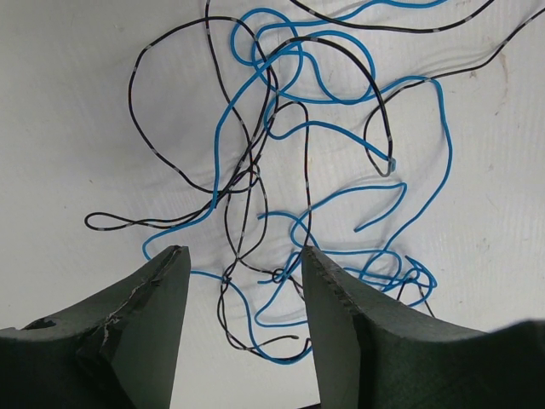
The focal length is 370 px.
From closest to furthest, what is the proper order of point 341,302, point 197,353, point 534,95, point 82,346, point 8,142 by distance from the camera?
1. point 82,346
2. point 341,302
3. point 8,142
4. point 534,95
5. point 197,353

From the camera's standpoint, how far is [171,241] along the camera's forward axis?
0.233 metres

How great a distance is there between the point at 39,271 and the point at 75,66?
0.135 meters

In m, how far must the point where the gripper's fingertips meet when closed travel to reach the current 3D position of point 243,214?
0.083

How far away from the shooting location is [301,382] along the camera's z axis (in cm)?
30.1

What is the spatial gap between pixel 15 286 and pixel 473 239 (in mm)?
311

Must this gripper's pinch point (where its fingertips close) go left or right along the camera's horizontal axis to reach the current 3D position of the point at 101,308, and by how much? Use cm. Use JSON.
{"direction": "left", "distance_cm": 2.6}

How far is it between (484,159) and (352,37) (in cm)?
11.4

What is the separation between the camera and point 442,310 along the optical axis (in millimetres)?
283

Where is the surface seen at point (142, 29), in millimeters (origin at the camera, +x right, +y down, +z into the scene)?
(-66, -88, 182)

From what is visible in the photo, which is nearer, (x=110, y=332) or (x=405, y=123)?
(x=110, y=332)

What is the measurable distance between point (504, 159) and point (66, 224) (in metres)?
0.273

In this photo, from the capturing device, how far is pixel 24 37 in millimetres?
176

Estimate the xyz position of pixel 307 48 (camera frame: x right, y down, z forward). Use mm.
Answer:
(18, -82, 195)

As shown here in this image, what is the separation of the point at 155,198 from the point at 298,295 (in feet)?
0.391

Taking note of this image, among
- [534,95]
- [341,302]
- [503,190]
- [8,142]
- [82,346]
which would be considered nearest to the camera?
[82,346]

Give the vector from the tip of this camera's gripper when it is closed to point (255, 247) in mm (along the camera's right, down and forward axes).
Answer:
(0, 9, 93)

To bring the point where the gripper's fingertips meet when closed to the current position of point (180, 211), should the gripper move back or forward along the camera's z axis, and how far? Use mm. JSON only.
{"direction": "forward", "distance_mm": 76}

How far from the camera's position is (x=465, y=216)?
0.820 feet

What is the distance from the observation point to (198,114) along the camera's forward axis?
0.664ft

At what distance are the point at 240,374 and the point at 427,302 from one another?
0.154 m

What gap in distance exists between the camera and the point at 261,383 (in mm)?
297

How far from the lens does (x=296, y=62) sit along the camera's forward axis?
0.647ft

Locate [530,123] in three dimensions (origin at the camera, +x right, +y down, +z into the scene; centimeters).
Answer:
(15.2, -4.8, 22.8)

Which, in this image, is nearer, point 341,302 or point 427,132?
point 341,302

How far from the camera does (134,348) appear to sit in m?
0.079

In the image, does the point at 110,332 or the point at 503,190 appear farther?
the point at 503,190
